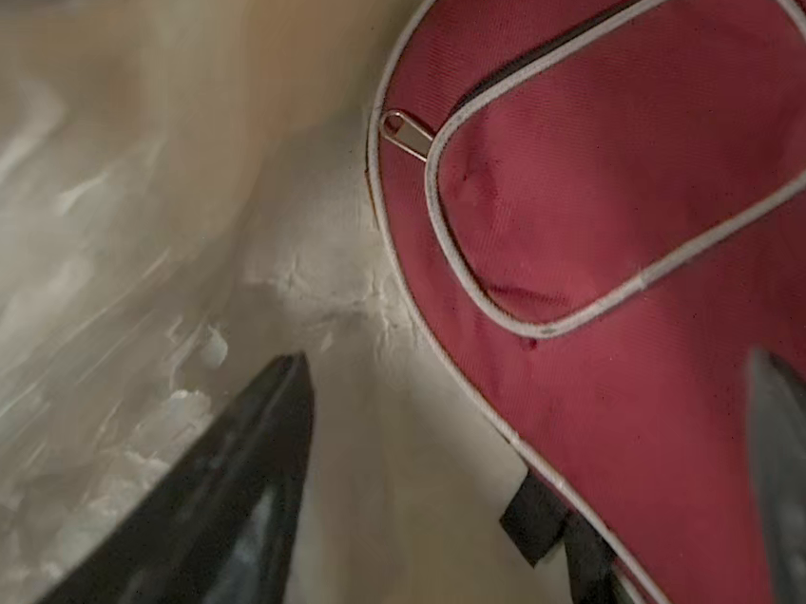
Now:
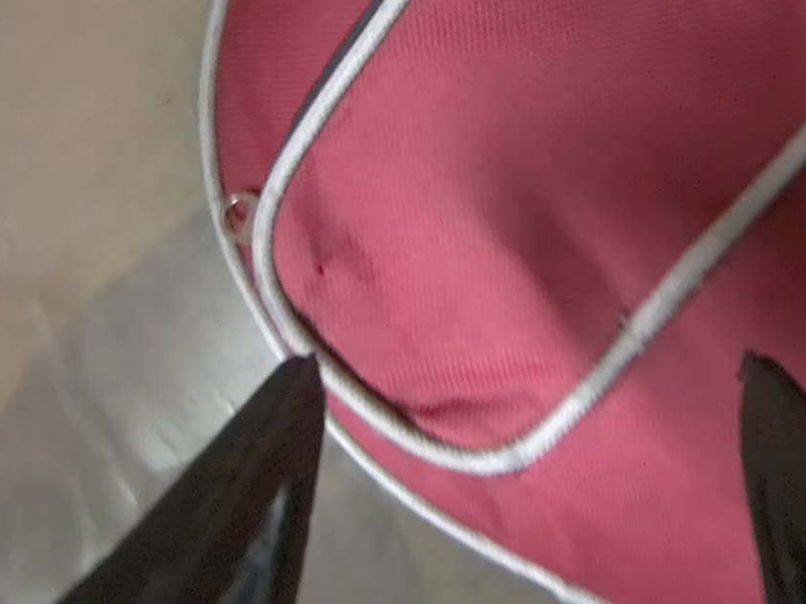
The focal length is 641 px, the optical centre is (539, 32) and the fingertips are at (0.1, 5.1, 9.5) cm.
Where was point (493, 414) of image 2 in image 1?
[537, 303]
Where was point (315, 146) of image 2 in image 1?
[491, 106]
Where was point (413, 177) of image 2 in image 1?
[542, 147]
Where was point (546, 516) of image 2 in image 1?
[538, 377]
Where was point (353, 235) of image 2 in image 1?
[490, 166]
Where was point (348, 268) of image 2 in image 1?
[479, 184]
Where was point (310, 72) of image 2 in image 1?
[495, 59]
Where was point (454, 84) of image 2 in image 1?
[589, 104]
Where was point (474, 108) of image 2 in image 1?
[593, 123]
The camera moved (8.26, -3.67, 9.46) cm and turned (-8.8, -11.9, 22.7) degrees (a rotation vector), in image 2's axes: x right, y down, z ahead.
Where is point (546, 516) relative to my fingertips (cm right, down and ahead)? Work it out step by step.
Same point in image 1: (538, 377)
Lens distortion: small
Without the rotation = (538, 377) rotated by (8.8, 11.9, -22.7) degrees = (778, 221)
Parallax in y = 221 - 516 = -295 px
Pixels from centre = 221 - 32 = 189 px
Depth = (focal length × move down - pixels from centre × move ahead) / parallax = (641 × (-3.67) - 189 × 9.46) / (-295) = (-2352.47 - 1787.94) / (-295) = -4140.41 / (-295) = 14.0 cm
Right of the camera ≈ 0.2 cm
Down from the camera ≈ 9.9 cm
Offset = (right, down, depth) - fingertips = (0.2, 9.9, 14.0) - (0.1, 5.1, 9.5) = (0.1, 4.8, 4.5) cm
Between the fingers? no
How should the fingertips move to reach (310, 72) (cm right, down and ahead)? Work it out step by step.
Same point in image 1: (495, 59)
Lens distortion: small
Without the rotation = (495, 59) rotated by (8.8, 11.9, -22.7) degrees = (620, -49)
Parallax in x = 620 - 310 = 310 px
Pixels from centre = 620 - 539 = 81 px
Depth = (focal length × move right - pixels from centre × move ahead) / parallax = (641 × 8.26 - 81 × 9.46) / 310 = (5294.66 - 766.26) / 310 = 4528.4 / 310 = 14.6 cm
Right of the camera = (x - centre x) × depth / focal length = (310 - 539) × 14.6 / 641 = -5.2 cm
Down from the camera = (y - centre y) × depth / focal length = (72 - 32) × 14.6 / 641 = 0.9 cm
Offset = (right, down, depth) - fingertips = (-5.2, 0.9, 14.6) - (0.1, 5.1, 9.5) = (-5.3, -4.2, 5.1) cm
Between the fingers? no
